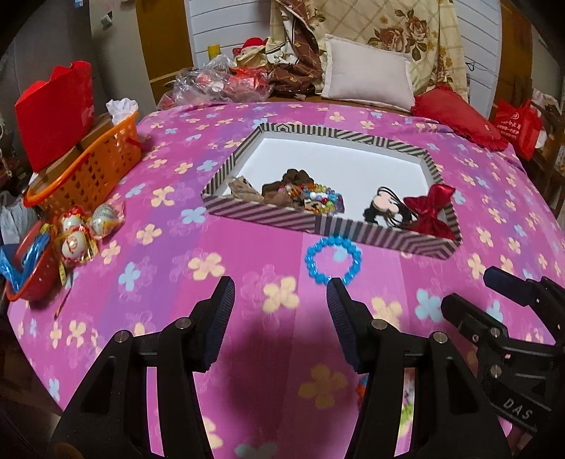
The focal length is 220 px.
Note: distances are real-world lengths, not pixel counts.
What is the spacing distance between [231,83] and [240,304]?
84.2cm

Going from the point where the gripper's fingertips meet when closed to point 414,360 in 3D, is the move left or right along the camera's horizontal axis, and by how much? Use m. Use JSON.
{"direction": "right", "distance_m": 0.052}

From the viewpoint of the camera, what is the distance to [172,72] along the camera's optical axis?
0.900m

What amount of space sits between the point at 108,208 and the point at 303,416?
374 millimetres

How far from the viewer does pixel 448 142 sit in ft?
1.458

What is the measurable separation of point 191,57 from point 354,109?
96.8cm

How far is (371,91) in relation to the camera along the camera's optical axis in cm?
68.1

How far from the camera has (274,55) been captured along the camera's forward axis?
718mm

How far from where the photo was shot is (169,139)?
47.8 cm

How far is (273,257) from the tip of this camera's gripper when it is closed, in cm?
10.8

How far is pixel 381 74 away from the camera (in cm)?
65.9

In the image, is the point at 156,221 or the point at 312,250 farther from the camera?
the point at 156,221

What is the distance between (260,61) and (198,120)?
50.0 cm

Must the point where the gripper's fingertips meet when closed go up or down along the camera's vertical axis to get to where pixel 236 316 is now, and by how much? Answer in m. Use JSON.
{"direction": "down", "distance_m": 0.048}

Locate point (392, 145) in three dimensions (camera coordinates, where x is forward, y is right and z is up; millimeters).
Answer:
(345, 210, 158)

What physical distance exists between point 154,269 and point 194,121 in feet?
1.636

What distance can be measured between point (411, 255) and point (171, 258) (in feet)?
0.955

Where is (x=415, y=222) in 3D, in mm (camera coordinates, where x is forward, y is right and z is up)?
(239, 174, 11)

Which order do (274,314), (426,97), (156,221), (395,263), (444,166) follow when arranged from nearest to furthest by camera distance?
(274,314) → (395,263) → (156,221) → (444,166) → (426,97)

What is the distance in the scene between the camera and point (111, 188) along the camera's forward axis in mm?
362

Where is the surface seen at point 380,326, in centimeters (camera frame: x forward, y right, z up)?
(7.4, 4.0, -3.8)

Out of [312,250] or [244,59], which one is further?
[244,59]

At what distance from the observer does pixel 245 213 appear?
0.855 feet

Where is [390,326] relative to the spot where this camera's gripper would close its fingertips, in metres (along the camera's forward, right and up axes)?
(-0.058, 0.045, -0.003)

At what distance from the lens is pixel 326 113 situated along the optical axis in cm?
52.2

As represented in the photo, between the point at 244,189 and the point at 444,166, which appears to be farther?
the point at 444,166

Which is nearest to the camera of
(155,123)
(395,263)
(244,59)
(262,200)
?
(395,263)
